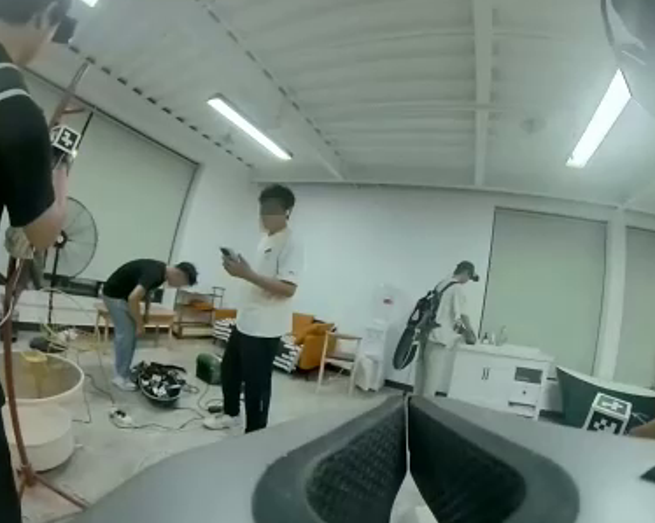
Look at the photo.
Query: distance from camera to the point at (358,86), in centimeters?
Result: 207.5 cm, roughly.
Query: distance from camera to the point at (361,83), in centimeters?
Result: 202.2 cm, roughly.
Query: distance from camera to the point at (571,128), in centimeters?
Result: 148.3 cm, roughly.
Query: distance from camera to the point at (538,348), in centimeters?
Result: 234.9 cm, roughly.
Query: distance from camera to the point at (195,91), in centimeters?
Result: 267.5 cm, roughly.
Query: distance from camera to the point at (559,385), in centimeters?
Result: 195.7 cm, roughly.
